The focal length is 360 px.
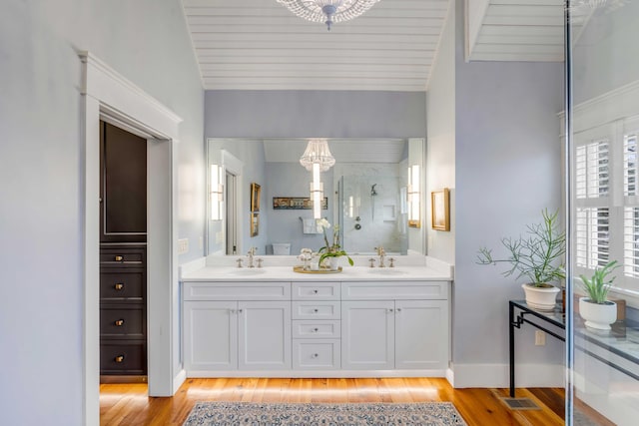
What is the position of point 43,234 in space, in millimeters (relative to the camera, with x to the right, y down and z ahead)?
(-1110, 88, 1448)

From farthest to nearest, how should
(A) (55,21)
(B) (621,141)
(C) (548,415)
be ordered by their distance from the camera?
(C) (548,415)
(A) (55,21)
(B) (621,141)

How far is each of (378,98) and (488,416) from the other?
274cm

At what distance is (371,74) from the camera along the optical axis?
3.33m

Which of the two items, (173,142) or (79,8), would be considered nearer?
(79,8)

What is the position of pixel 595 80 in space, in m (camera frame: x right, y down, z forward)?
(0.97, -0.47, 1.26)

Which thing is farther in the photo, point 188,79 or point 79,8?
point 188,79

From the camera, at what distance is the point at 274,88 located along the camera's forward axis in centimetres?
343

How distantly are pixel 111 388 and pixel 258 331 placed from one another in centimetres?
121

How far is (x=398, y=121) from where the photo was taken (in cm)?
347

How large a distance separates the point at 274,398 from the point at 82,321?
1.51 m

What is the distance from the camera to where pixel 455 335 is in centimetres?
285

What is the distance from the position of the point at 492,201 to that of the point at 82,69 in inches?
109

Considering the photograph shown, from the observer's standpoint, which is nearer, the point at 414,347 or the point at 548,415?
the point at 548,415

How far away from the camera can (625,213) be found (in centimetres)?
117

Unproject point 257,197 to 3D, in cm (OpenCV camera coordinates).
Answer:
(-61, -16, 354)

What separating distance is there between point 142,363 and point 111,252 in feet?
2.97

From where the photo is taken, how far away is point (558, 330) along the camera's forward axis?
2.78 metres

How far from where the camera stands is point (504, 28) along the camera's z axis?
262cm

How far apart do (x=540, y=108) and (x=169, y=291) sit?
3.22 m

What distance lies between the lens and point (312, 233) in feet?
11.6

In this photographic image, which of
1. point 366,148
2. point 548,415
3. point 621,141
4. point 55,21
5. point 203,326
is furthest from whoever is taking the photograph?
point 366,148

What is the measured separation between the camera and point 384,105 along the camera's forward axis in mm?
3461
